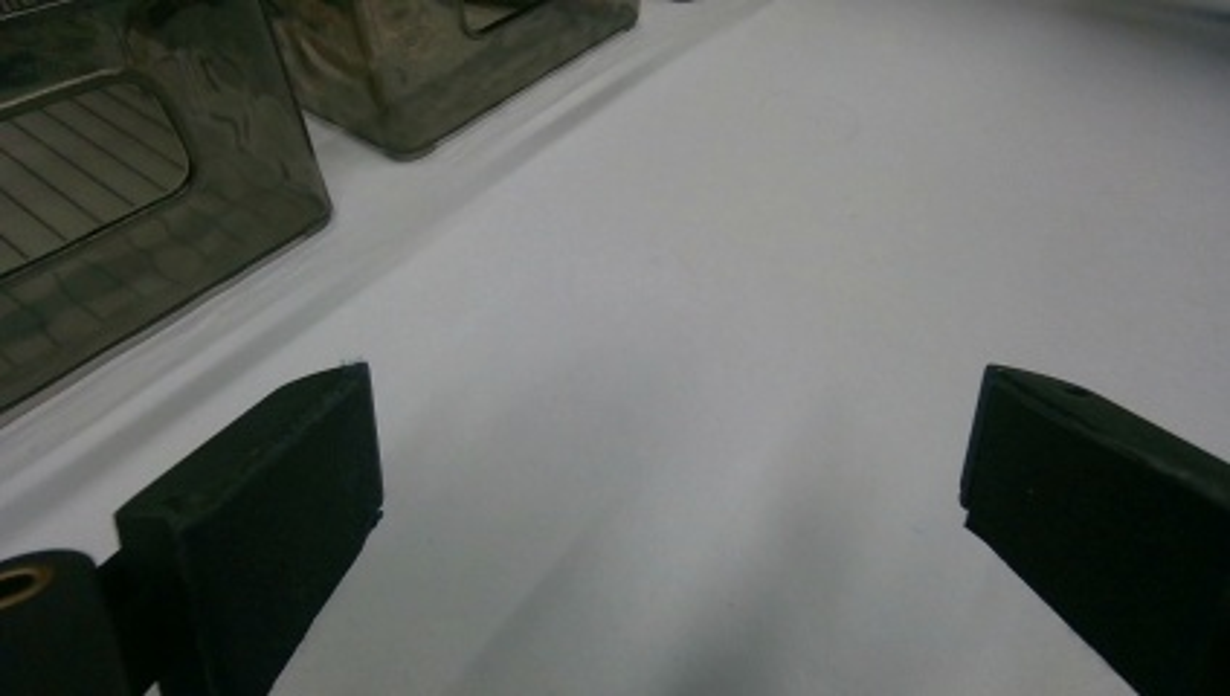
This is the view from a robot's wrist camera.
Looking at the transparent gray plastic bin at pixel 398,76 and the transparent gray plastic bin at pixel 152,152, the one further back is the transparent gray plastic bin at pixel 398,76.
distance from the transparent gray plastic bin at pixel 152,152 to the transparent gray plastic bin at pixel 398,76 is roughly 7.6 cm
